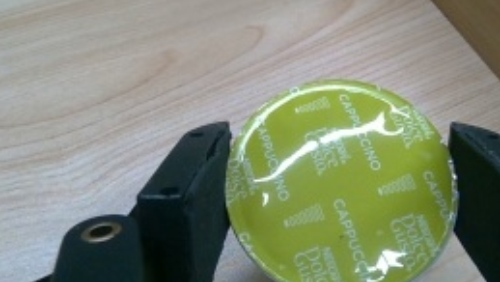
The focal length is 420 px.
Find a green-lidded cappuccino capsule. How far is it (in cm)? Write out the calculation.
Pixel: (340, 182)
Opposite edges: (226, 192), (454, 192)
Size in the image = 454 - 226 = 228 px
Real size ~ 4.7 cm
Distance from the camera = focal length * real size / size in the image = 420 * 4.7 / 228 = 8.7 cm
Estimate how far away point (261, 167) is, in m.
0.086
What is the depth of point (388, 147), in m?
0.087
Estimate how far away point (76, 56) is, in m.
0.176
